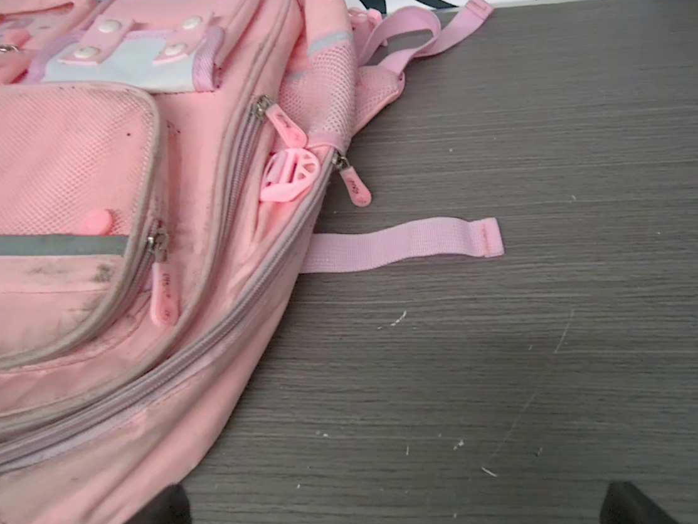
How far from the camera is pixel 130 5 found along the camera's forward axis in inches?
13.68

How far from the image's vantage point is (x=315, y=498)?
208mm

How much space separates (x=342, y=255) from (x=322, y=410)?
0.298 feet

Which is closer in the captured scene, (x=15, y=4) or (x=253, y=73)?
(x=253, y=73)

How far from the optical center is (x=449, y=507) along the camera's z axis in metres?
0.190

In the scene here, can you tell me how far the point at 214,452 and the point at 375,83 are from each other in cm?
26.1

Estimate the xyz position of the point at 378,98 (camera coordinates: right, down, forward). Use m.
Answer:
(0.024, -0.116, 0.322)

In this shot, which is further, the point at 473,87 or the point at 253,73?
the point at 473,87

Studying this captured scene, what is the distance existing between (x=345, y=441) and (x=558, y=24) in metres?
0.378

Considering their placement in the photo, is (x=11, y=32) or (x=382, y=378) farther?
(x=11, y=32)

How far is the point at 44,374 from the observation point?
214mm

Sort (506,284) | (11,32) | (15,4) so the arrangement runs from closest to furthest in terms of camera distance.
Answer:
1. (506,284)
2. (11,32)
3. (15,4)

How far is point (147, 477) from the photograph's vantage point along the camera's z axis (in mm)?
207

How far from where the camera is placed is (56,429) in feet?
0.631

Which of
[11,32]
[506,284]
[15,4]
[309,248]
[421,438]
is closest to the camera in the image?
[421,438]

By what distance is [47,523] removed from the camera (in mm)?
196

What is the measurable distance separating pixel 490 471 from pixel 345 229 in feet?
0.540

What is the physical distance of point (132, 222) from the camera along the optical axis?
0.224m

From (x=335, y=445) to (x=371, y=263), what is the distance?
0.103m

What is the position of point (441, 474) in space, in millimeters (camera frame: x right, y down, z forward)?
(45, 96, 198)

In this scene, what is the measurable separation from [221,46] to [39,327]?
0.184 meters

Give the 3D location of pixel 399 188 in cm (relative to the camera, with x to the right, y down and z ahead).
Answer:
(3.7, -4.9, 29.9)

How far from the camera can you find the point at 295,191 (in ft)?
0.822
